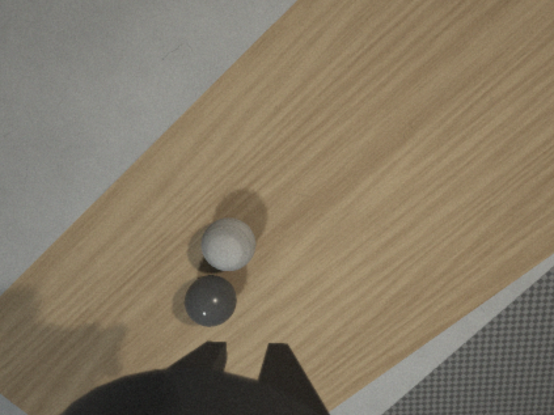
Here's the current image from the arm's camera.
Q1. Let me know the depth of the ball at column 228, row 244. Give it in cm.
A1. 30.3 cm

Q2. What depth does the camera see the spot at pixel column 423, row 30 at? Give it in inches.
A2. 11.5 in

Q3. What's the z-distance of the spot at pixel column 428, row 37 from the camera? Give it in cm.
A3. 29.3 cm

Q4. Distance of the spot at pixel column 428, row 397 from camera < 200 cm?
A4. Yes

